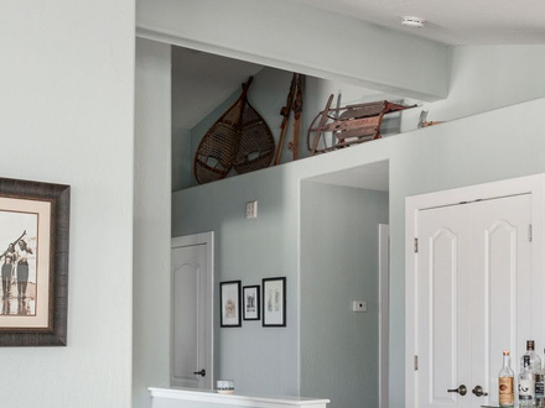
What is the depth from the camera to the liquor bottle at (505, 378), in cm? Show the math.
Edge pixels: (506, 349), (506, 406)
True size parallel to the image plane ≈ 29.8 cm
Size in the image = 406 - 349 = 57 px
Focal length ≈ 850 px
Depth = focal length * true size / size in the image = 850 * 29.8 / 57 = 444.4 cm
